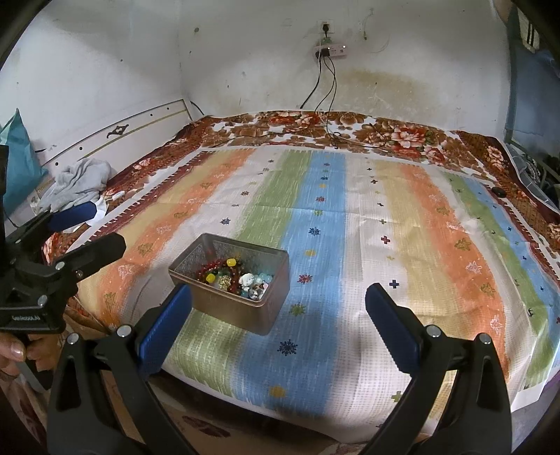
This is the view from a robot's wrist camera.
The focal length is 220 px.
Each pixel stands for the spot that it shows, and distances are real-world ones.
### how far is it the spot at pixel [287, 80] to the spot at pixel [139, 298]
123.6 cm.

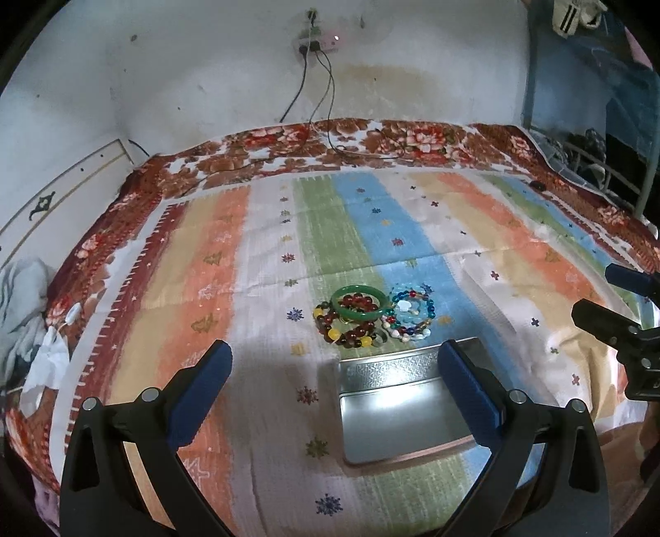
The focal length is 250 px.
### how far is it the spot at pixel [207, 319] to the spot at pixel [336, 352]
18.5 cm.

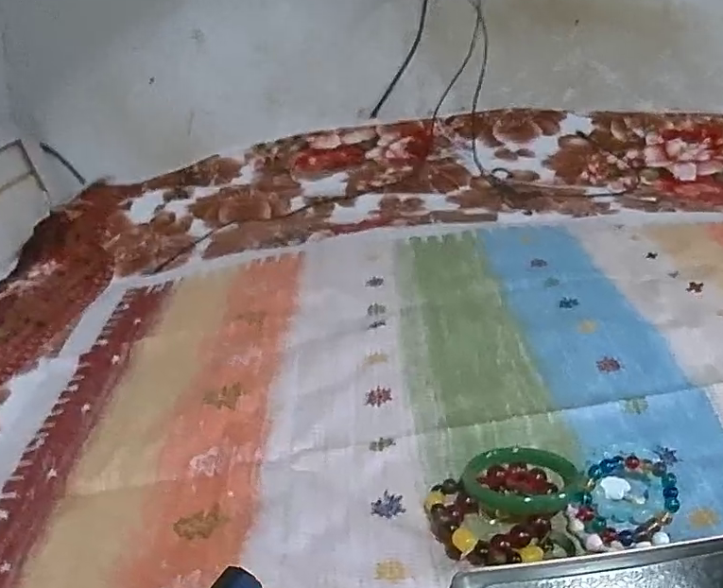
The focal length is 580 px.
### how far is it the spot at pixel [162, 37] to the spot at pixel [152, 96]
13.2 cm.

